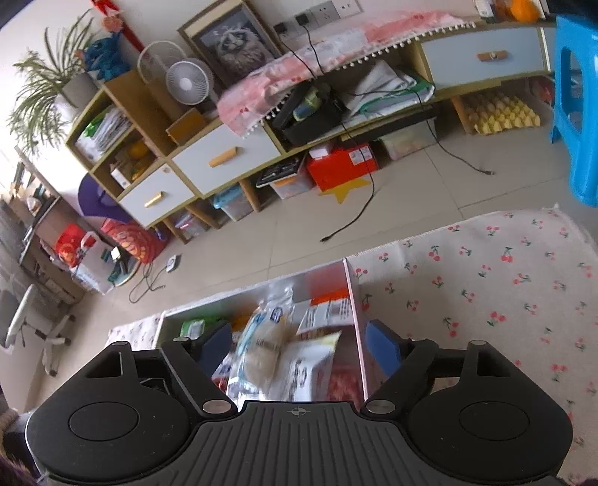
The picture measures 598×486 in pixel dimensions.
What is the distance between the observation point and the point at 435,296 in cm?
23.5

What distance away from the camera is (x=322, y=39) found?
679 millimetres

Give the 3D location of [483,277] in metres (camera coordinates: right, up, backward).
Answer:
(0.170, -0.018, -0.219)

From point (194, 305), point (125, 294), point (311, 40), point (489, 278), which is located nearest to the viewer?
point (489, 278)

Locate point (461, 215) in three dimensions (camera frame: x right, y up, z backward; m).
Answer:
(0.428, 0.111, -0.644)

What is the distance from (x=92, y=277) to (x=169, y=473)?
1.94 metres

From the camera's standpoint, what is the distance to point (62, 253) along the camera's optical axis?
129.2 centimetres

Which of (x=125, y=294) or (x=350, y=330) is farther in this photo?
(x=125, y=294)

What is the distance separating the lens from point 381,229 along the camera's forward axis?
0.76m

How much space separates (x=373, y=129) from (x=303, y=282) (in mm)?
717

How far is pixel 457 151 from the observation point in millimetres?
779

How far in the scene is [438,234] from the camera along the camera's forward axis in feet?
0.90

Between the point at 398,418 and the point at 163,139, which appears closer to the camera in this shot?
the point at 398,418

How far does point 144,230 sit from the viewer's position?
4.341ft

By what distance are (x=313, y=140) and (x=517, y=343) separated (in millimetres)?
830

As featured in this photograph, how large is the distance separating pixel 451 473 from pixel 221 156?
3.267 ft

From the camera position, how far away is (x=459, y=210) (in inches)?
25.90

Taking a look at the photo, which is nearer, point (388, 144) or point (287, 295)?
point (287, 295)

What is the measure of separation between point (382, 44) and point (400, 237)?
0.56 metres

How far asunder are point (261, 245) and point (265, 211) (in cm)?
19.2

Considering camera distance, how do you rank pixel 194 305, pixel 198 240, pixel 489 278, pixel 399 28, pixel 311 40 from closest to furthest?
pixel 489 278, pixel 194 305, pixel 399 28, pixel 311 40, pixel 198 240

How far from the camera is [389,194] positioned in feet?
2.71

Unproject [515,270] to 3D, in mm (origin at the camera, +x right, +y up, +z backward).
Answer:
(201, -12, -203)
